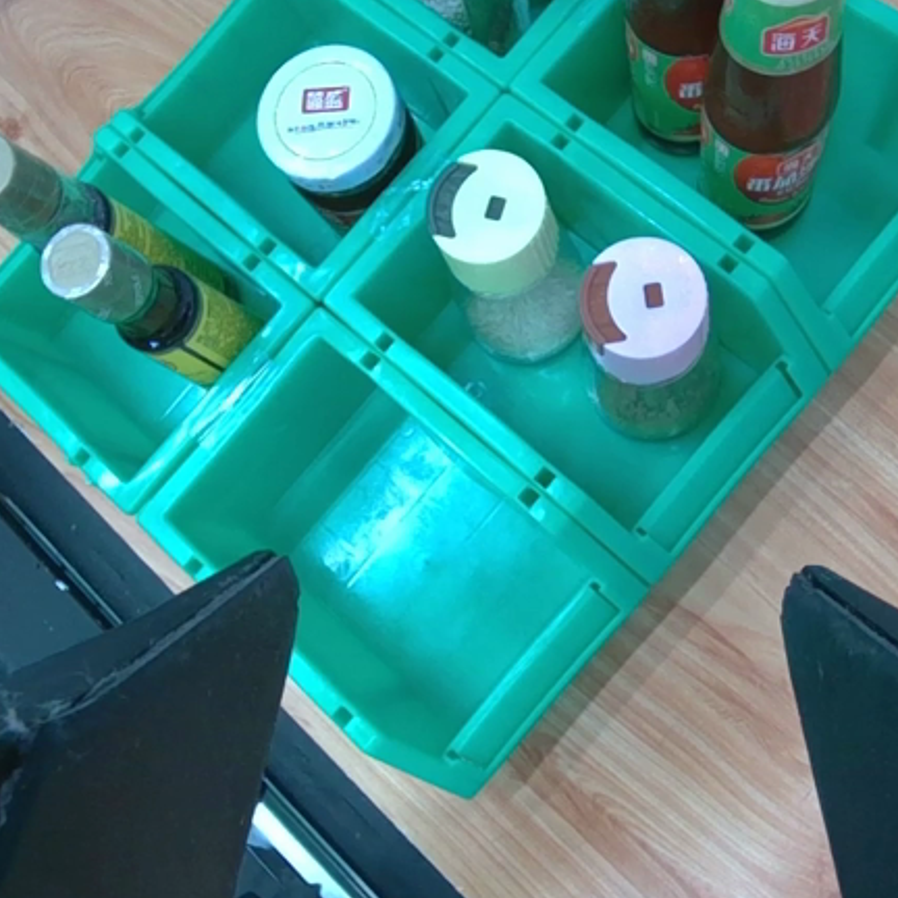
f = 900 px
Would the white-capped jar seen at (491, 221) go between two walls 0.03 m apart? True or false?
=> False.
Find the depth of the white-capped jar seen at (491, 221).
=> 13.3 in.
